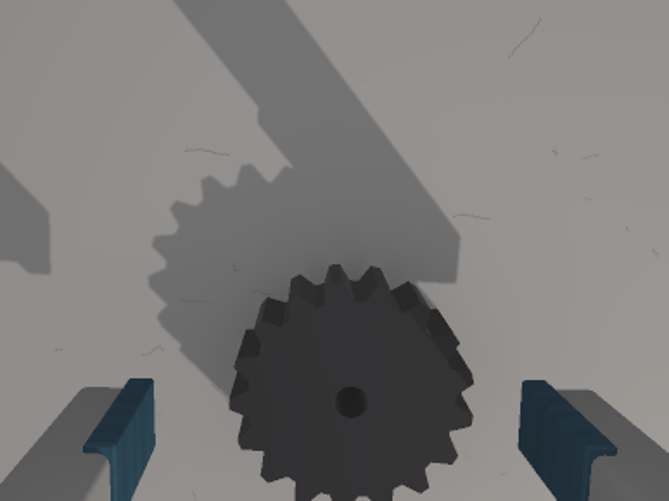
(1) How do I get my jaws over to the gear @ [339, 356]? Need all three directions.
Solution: Right 0.1 cm; up 1.1 cm; forward 0.5 cm.
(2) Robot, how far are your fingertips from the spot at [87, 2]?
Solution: 10.4 cm.
